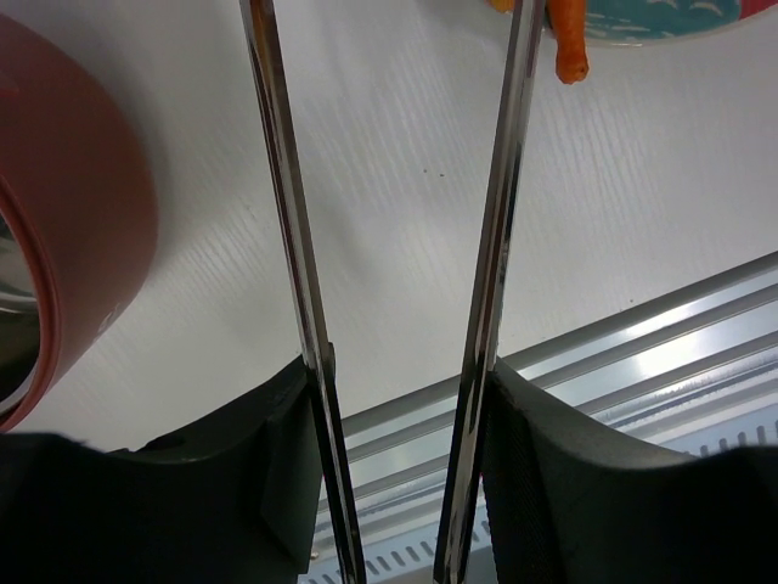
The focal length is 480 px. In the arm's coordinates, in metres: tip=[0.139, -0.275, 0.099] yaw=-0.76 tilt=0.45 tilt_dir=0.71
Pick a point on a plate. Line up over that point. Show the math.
Plate: at (614, 21)
Spot straight below the gripper: (390, 257)
Gap right in the picture ≈ 0.080 m
Gap up in the picture ≈ 0.098 m
Picture right, in the arm's axes = (cos(yaw), sin(yaw)) = (cos(-0.76), sin(-0.76)) = (0.725, -0.689)
Picture up, in the arm's axes = (-sin(yaw), cos(yaw)) = (0.689, 0.725)
Move = gap right × picture right + gap up × picture up = 0.080 × (0.725, -0.689) + 0.098 × (0.689, 0.725) = (0.126, 0.016) m
Target = tip + move = (0.139, -0.275) + (0.126, 0.016) = (0.265, -0.259) m
Distance to move = √(0.126² + 0.016²) = 0.127 m
Lined up before the move (within 0.02 m)? 0.127 ≥ 0.02, so no
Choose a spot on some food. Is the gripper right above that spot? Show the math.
Food: at (571, 49)
Spot straight below the gripper: (390, 257)
Gap right in the picture ≈ 0.062 m
Gap up in the picture ≈ 0.088 m
Picture right, in the arm's axes = (cos(yaw), sin(yaw)) = (cos(-0.76), sin(-0.76)) = (0.725, -0.689)
Picture up, in the arm's axes = (-sin(yaw), cos(yaw)) = (0.689, 0.725)
Move = gap right × picture right + gap up × picture up = 0.062 × (0.725, -0.689) + 0.088 × (0.689, 0.725) = (0.106, 0.021) m
Target = tip + move = (0.139, -0.275) + (0.106, 0.021) = (0.245, -0.254) m
Distance to move = √(0.106² + 0.021²) = 0.108 m
Lined up (within 0.02 m)? 0.108 ≥ 0.02, so no
